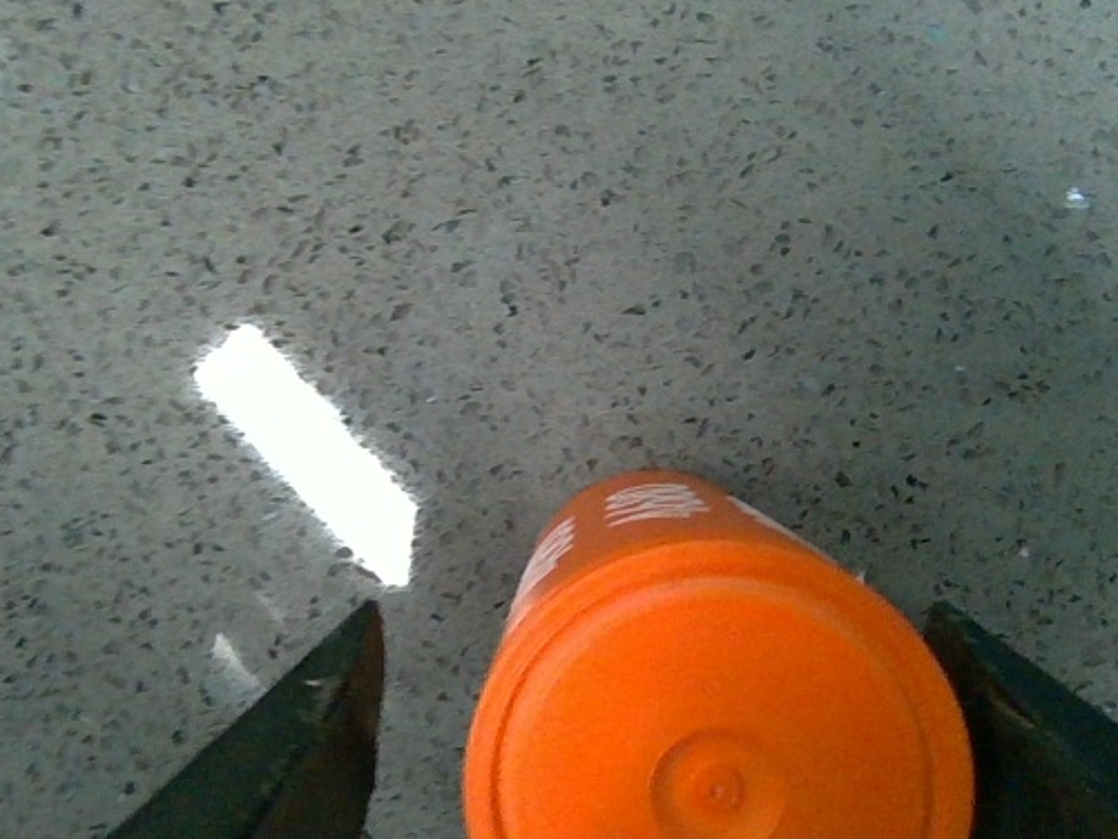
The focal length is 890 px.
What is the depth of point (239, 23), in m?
0.16
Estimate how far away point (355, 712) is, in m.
0.08
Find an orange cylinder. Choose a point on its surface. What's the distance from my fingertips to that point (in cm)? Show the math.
Where the fingertips would meet: pixel (634, 626), depth ≈ 10.0 cm
Orange cylinder: pixel (719, 759), depth ≈ 7.7 cm
Ahead = object depth - fingertip depth = 7.7 - 10.0 = -2.3 cm
Right of the fingertips ≈ 0.6 cm
Down from the fingertips ≈ 0.6 cm
Total distance = √(ahead² + right² + down²) = √((-2.3)² + 0.6² + 0.6²) = 2.5 cm
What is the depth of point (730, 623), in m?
0.08
